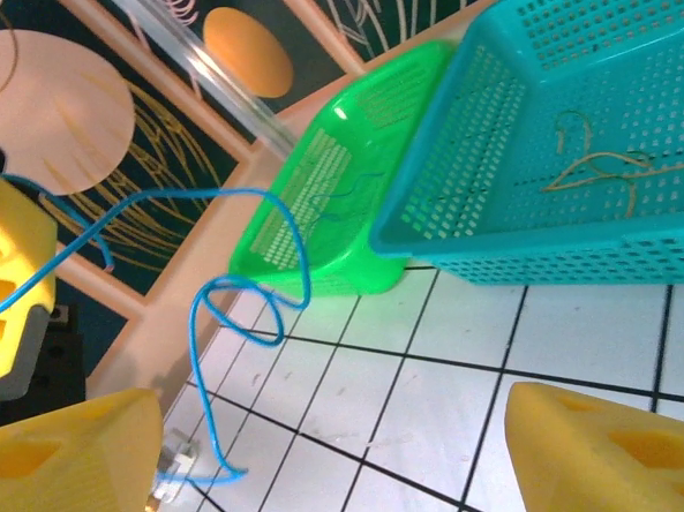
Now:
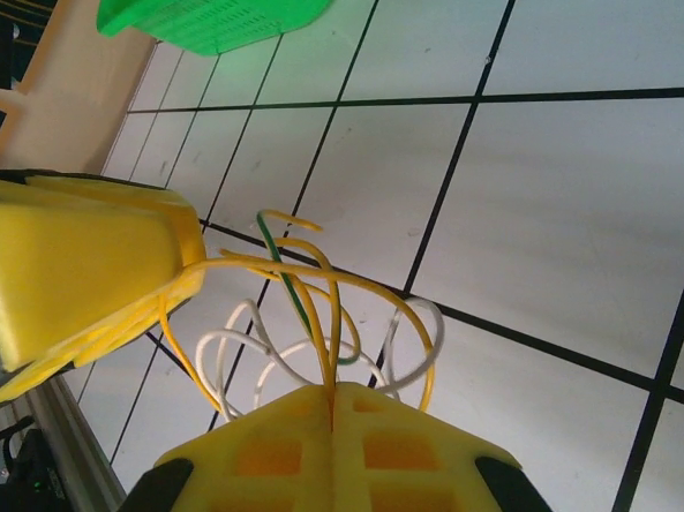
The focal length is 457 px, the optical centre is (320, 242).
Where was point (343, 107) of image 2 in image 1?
[409, 359]
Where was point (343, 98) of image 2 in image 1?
[409, 352]
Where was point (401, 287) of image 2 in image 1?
[459, 499]
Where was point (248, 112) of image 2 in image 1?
[333, 348]
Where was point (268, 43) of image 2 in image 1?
[348, 298]
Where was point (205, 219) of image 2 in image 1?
[296, 428]
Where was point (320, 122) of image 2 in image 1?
[392, 368]
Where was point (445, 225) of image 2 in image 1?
[487, 456]
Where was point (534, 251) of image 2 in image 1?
hidden
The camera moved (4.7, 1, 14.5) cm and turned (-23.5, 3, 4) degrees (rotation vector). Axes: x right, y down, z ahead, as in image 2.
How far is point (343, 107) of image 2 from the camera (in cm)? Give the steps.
Same point in image 1: (409, 359)
Lens distortion: small
Corrected for the turn = (409, 359) rotated by (23.5, -3, -4) degrees = (384, 163)
Disparity in y = 163 − 107 = 56 px
Pixels from centre = 163 − 242 = -79 px
Depth = (focal length × move down − pixels from centre × move ahead) / disparity = (457 × 1 − (-79) × 14.5) / 56 = (457 − (-1145.5)) / 56 = 1602.5 / 56 = 28.6 cm
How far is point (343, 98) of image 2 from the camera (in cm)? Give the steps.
Same point in image 1: (409, 352)
Lens distortion: small
Corrected for the turn = (409, 352) rotated by (23.5, -3, -4) degrees = (384, 156)
Disparity in y = 156 − 98 = 58 px
Pixels from centre = 156 − 242 = -86 px
Depth = (focal length × move down − pixels from centre × move ahead) / disparity = (457 × 1 − (-86) × 14.5) / 58 = (457 − (-1247)) / 58 = 1704 / 58 = 29.4 cm
